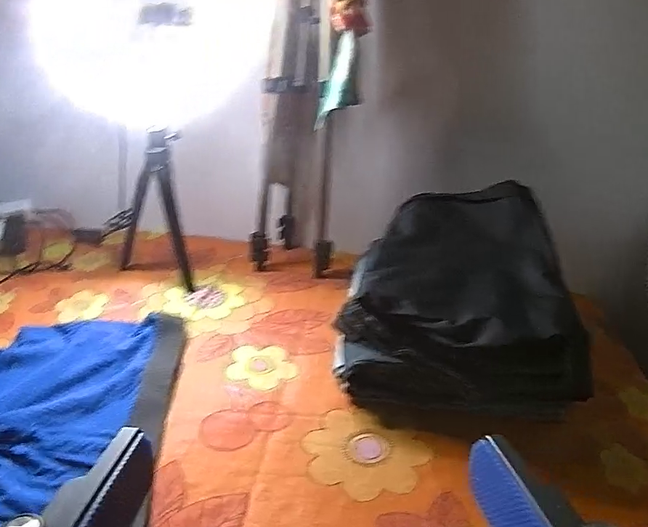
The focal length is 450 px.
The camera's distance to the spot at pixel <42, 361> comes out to 15.6 in.
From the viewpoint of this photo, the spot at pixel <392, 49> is 22.4 in away.
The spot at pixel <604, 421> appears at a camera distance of 16.1 in.
